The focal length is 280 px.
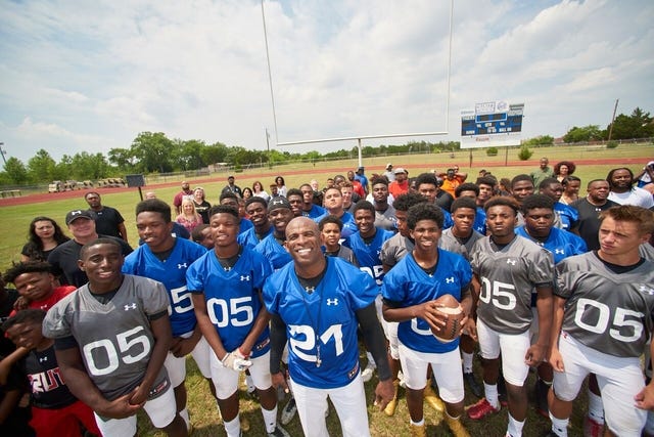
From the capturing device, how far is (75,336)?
2.28 m

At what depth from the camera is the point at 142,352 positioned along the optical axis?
250cm

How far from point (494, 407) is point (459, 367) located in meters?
1.10

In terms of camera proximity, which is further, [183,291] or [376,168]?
[376,168]

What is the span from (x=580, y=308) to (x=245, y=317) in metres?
3.20

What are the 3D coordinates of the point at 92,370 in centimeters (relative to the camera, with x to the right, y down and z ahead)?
(-200, 130, 236)

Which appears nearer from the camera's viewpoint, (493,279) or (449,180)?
(493,279)

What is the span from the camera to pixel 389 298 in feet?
9.02

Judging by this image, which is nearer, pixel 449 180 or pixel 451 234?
pixel 451 234

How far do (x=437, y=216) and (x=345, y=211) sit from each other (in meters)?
3.29

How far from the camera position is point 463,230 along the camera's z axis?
349 centimetres

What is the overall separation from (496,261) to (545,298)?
53cm

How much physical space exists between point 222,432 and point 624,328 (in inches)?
170

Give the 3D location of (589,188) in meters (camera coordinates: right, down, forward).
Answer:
(4.17, -0.47, 4.39)

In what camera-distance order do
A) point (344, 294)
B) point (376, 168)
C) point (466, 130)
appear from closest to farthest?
1. point (344, 294)
2. point (466, 130)
3. point (376, 168)

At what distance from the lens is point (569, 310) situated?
263cm

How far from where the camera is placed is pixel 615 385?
7.88ft

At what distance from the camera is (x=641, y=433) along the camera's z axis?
2490mm

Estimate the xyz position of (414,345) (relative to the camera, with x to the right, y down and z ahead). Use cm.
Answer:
(90, 130, 284)

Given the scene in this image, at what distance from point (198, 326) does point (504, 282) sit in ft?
10.8

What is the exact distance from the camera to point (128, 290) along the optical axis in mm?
2441

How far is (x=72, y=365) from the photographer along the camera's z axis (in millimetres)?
2314

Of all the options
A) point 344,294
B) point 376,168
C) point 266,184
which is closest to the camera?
point 344,294
